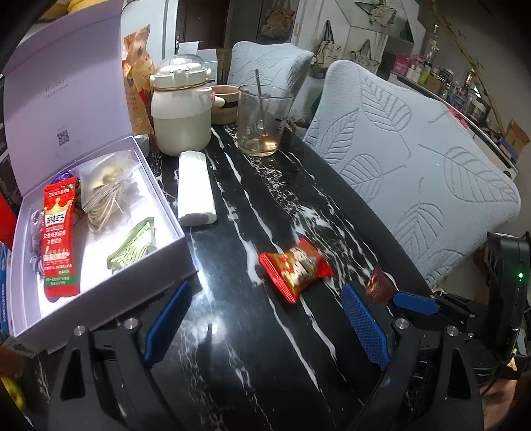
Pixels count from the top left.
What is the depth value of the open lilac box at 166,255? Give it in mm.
Roughly 146 mm.

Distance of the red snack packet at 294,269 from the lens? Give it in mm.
Roughly 170 mm.

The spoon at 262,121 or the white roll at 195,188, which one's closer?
The white roll.

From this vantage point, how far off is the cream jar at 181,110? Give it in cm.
Roughly 23 cm.

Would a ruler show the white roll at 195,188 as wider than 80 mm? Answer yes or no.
No.

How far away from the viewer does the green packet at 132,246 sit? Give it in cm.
Roughly 17 cm.

